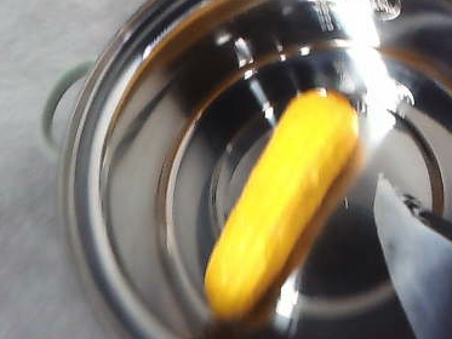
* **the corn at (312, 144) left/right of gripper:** Right.
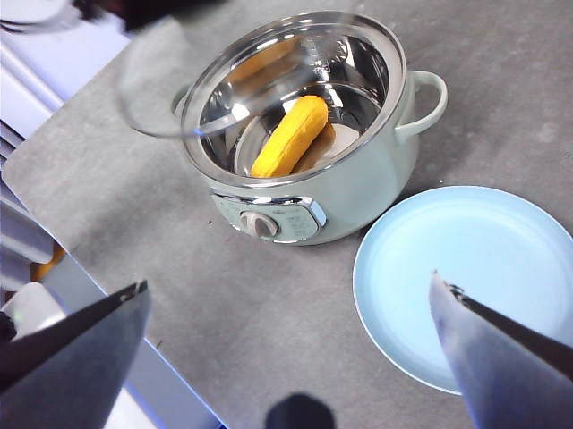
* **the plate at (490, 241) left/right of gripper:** Right.
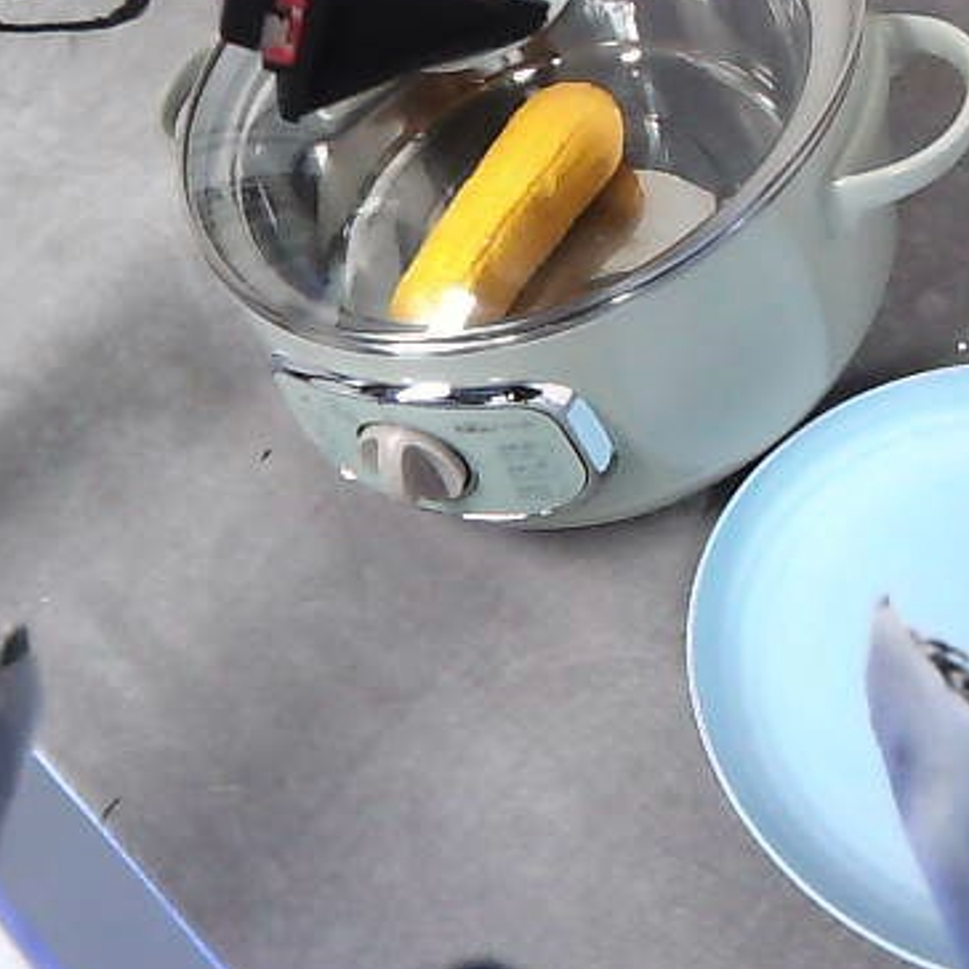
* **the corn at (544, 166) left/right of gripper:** Right.
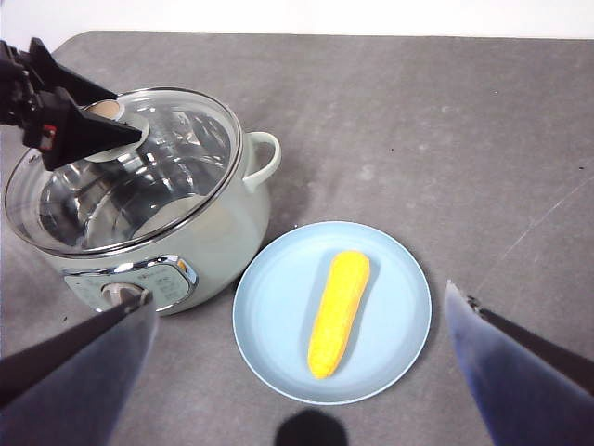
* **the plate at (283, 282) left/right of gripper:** Left.
